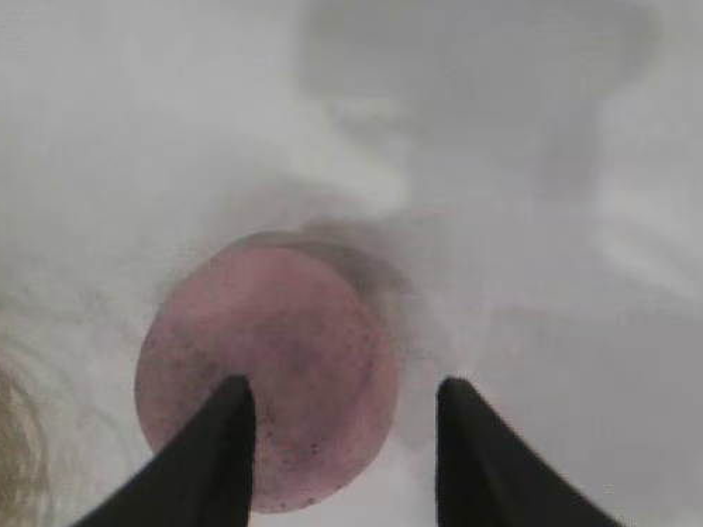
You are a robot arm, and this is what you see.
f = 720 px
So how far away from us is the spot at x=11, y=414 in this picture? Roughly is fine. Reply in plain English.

That's 21 cm.

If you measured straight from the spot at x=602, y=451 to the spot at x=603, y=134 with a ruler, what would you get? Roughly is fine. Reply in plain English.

I'd say 8 cm.

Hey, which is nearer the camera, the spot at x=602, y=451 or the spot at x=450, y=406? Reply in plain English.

The spot at x=450, y=406, by the look of it.

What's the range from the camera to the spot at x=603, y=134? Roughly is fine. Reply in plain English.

Roughly 17 cm.

